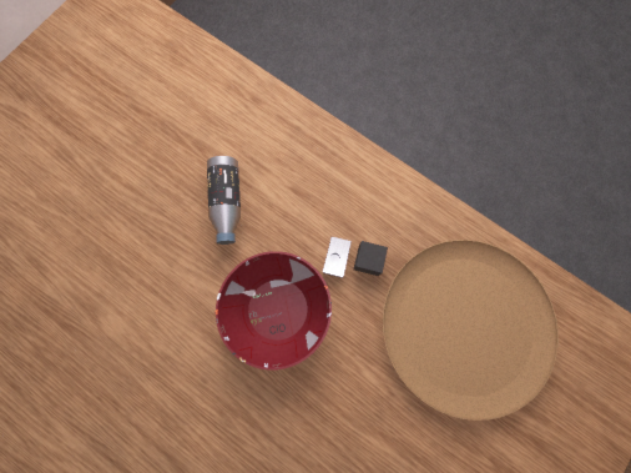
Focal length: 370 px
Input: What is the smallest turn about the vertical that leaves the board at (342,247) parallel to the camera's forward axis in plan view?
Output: 16 degrees
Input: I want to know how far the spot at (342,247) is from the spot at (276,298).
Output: 0.14 m
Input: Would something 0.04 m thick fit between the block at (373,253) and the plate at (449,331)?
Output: no
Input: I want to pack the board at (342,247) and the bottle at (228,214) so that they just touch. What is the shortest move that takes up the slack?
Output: 0.15 m
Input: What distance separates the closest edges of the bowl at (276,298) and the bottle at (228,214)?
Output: 0.05 m
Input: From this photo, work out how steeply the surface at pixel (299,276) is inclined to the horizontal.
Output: 55 degrees
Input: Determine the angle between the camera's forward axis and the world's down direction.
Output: 12 degrees
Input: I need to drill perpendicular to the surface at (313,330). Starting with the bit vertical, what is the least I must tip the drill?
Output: 57 degrees
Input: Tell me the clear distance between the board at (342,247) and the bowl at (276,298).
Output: 0.03 m
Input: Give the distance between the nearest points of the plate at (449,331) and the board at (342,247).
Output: 0.07 m
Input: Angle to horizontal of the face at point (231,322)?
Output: 59 degrees
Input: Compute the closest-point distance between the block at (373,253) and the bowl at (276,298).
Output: 0.06 m
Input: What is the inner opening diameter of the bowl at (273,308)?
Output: 0.16 m
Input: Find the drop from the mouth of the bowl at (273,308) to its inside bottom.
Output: 0.06 m
